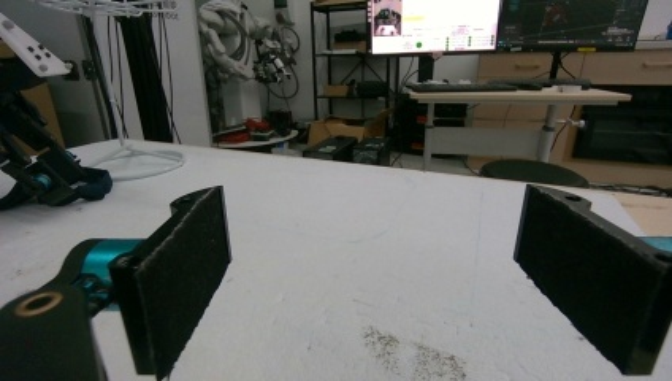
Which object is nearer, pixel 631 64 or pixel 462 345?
pixel 462 345

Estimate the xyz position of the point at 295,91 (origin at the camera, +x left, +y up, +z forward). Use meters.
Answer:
(0.396, 0.979, 3.422)

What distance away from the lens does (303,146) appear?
3.25 meters

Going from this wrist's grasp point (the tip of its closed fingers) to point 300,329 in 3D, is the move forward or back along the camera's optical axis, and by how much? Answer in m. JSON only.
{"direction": "forward", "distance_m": 0.071}

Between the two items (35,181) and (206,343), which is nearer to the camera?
(206,343)

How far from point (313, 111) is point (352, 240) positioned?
3.30m

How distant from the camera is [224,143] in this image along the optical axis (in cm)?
257.0

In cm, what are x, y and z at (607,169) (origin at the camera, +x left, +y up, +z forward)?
(-176.8, 13.6, 221.9)

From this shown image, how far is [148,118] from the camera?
1.18 metres

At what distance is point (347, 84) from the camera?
10.526ft

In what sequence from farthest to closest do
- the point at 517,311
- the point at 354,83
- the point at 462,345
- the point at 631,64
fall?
1. the point at 354,83
2. the point at 631,64
3. the point at 517,311
4. the point at 462,345

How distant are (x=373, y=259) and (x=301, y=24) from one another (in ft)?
11.08

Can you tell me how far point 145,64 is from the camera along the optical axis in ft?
3.71

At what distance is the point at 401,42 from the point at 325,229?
1.59 metres

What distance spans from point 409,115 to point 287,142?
118.7cm

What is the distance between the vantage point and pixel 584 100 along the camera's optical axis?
4.079 feet

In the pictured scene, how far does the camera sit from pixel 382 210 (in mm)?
327

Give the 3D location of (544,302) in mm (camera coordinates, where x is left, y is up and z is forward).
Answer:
(-121, -65, 199)

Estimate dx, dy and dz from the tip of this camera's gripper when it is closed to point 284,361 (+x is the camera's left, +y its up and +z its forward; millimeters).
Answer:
(33, -75, 51)

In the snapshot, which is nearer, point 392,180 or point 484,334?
point 484,334

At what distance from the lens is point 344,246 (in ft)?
0.86

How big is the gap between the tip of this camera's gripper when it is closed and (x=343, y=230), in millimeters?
179

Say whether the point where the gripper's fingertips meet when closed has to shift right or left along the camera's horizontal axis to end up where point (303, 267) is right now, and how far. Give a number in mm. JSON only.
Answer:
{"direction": "left", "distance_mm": 31}

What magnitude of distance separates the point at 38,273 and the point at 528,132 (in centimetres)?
179.6

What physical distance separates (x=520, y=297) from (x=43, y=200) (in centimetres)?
41.0

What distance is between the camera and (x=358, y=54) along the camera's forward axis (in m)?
3.02

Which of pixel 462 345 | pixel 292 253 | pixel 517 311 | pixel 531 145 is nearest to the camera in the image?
pixel 462 345
